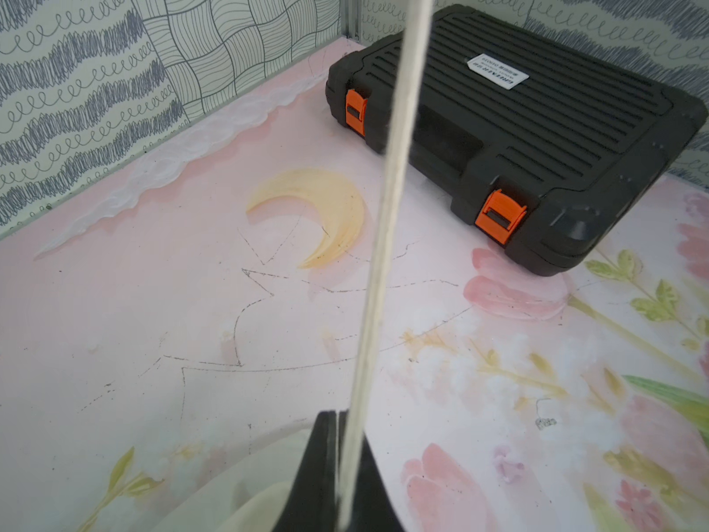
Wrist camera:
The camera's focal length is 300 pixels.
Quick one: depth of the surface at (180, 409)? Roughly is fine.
26 centimeters

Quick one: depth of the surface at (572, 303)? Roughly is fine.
31 centimeters

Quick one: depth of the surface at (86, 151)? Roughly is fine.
40 centimeters

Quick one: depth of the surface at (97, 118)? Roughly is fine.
39 centimeters

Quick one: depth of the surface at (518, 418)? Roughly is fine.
26 centimeters

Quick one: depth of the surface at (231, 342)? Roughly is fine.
29 centimeters

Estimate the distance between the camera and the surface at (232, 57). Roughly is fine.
49 centimeters

